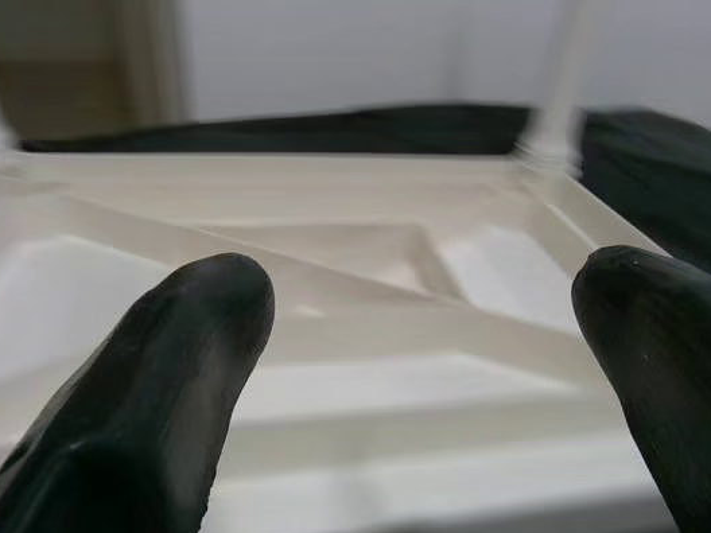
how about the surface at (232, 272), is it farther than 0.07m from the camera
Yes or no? Yes
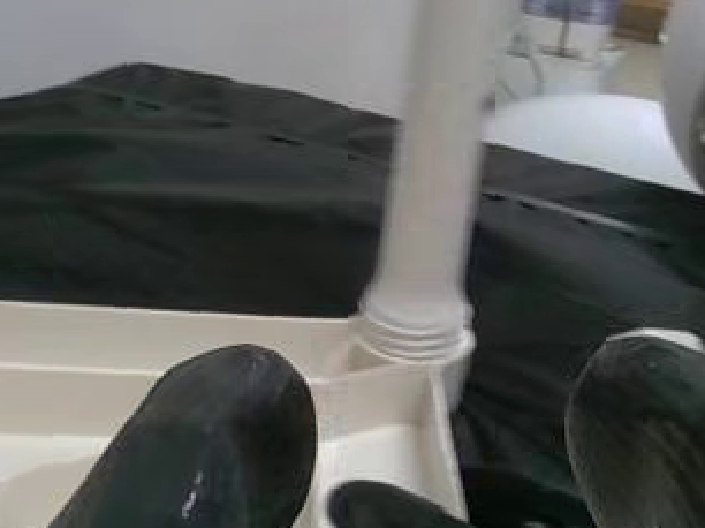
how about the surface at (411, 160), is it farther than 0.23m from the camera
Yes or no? Yes
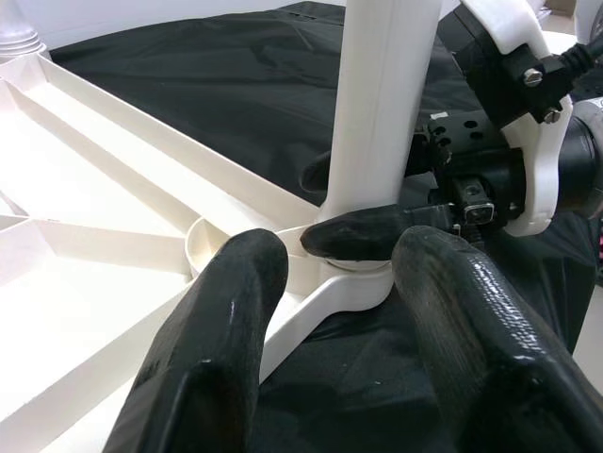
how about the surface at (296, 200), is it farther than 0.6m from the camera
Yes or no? No
